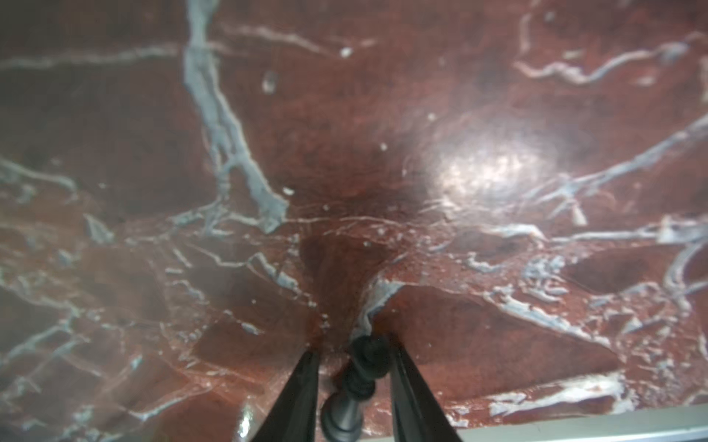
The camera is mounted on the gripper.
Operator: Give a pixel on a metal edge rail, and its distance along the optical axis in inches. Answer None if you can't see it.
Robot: x=574, y=424, 4.6in
